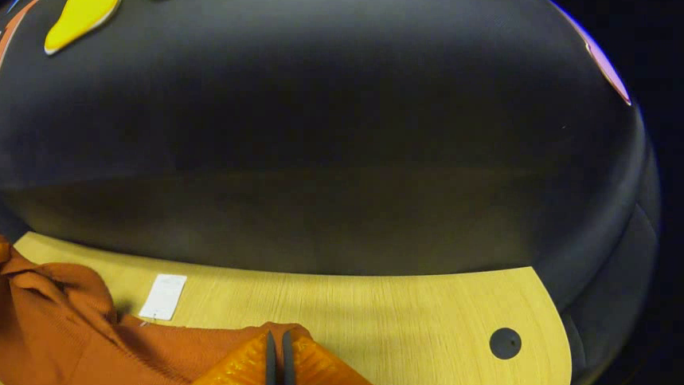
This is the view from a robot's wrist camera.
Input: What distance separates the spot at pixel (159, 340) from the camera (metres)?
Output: Depth: 0.160 meters.
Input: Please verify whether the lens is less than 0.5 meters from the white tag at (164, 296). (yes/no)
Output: Yes.
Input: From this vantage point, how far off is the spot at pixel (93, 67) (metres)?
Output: Maybe 0.102 meters.
